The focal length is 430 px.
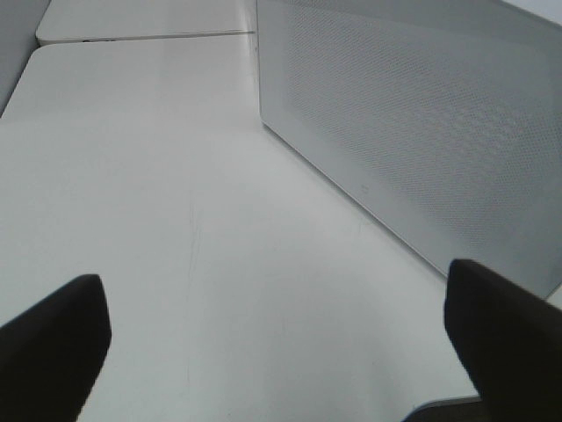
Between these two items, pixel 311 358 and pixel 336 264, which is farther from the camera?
pixel 336 264

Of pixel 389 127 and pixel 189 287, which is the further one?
pixel 189 287

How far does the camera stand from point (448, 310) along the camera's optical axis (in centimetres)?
12.1

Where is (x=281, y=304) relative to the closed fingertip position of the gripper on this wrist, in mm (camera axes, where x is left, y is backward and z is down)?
(-2, -280, 72)

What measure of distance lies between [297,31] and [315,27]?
1.15 inches

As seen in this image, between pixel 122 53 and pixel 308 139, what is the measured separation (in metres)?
0.38

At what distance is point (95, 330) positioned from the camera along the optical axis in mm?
112

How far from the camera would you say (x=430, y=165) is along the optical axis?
0.36 meters

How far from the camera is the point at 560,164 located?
10.51 inches

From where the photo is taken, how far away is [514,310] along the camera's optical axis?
9.1 cm

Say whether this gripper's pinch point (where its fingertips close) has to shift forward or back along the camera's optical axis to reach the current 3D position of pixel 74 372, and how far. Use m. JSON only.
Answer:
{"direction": "back", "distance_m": 0.019}

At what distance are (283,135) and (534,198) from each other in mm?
304

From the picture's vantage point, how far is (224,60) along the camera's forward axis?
26.53 inches

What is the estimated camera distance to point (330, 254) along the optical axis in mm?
435

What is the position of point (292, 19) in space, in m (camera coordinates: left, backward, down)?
(-0.013, -0.413, -0.163)

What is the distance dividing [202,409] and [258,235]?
0.560 feet

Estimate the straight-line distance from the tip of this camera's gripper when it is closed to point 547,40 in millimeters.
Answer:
222

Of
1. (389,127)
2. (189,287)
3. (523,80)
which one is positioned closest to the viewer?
(523,80)

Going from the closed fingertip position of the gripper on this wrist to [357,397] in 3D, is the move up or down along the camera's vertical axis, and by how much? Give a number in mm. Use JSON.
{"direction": "down", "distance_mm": 131}

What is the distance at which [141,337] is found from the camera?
0.38m

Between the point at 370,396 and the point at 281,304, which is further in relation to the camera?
the point at 281,304

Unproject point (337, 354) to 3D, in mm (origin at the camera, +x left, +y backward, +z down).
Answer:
(-49, -369, 138)

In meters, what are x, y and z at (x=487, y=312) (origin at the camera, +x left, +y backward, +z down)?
(-0.048, -0.101, 0.028)

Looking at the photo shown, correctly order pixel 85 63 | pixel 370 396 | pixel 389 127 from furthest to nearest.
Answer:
1. pixel 85 63
2. pixel 389 127
3. pixel 370 396

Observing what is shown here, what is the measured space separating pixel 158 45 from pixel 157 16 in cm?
9.9

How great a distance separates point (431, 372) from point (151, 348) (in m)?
0.24

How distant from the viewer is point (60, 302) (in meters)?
0.10
